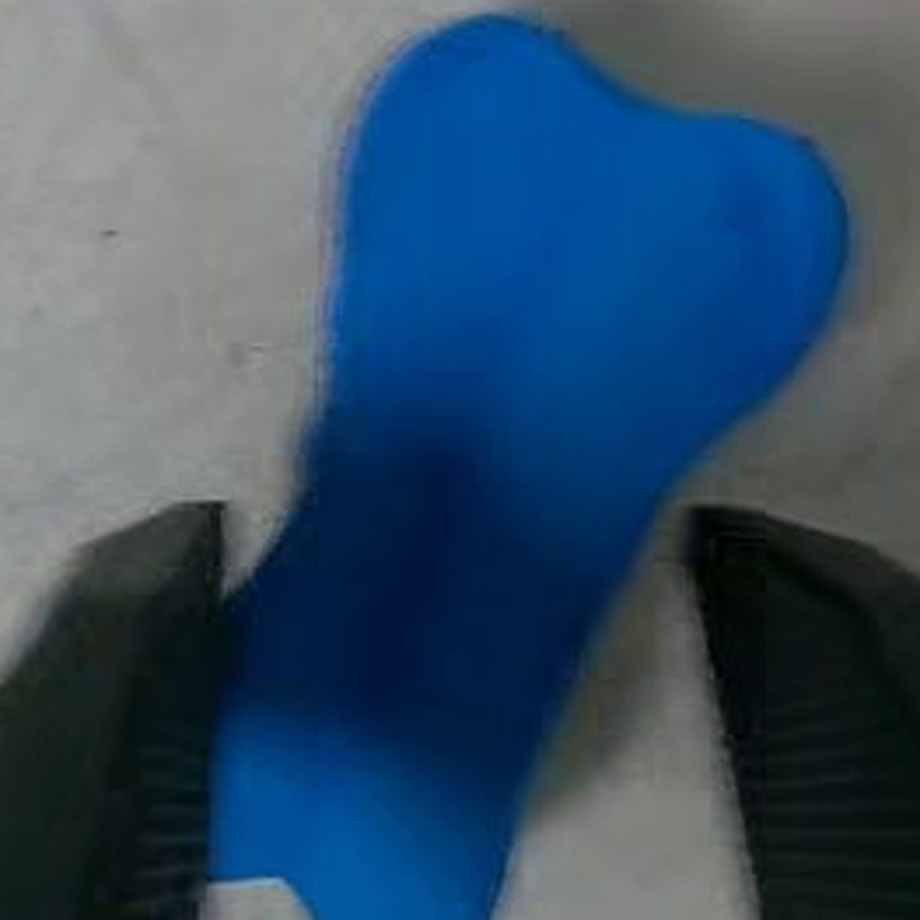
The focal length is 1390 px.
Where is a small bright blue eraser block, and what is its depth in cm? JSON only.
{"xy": [585, 274], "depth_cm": 8.8}
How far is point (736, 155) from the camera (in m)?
0.090
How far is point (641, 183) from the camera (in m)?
0.089
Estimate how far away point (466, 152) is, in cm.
8.8
